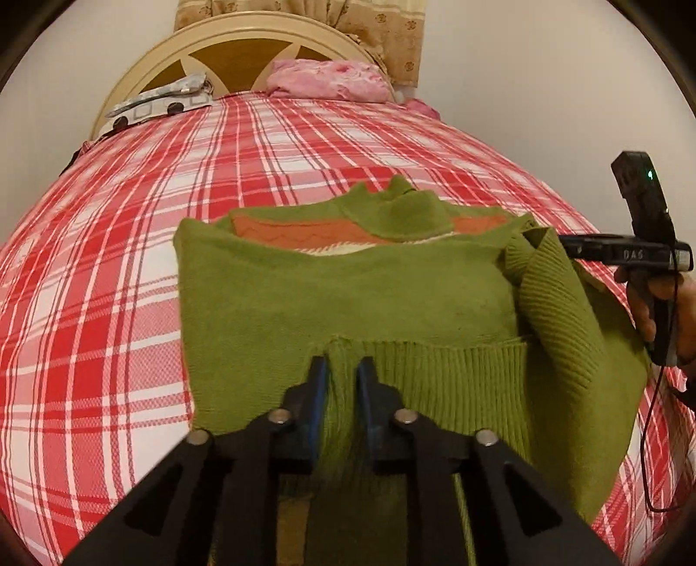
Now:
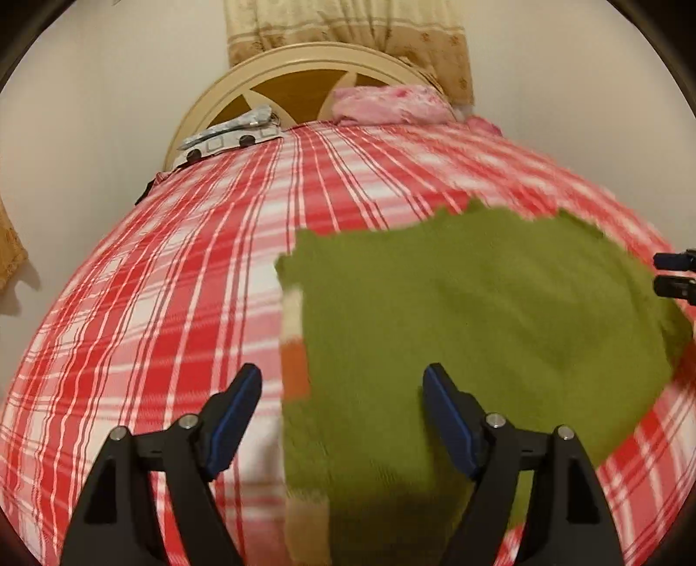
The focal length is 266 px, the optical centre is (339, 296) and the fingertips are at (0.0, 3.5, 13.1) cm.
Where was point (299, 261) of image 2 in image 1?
[194, 242]
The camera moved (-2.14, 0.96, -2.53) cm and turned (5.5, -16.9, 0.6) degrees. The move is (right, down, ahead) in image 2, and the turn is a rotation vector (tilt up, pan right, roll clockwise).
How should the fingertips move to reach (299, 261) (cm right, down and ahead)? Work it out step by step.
Match in image 1: (194, 242)
Lens distortion: too large to triangulate
Depth ≈ 20.0 cm
Right of the camera = (x - centre x) · depth / focal length = (299 - 339) · 20.0 / 266 = -3.0 cm
Down from the camera = (y - centre y) · depth / focal length = (261 - 296) · 20.0 / 266 = -2.6 cm
From the fingertips = (right, down, depth) - fingertips = (-3.0, -2.6, 20.0) - (0.0, 3.5, 13.1) = (-3.0, -6.1, 6.9) cm
Would closing now pinch that exact spot? no
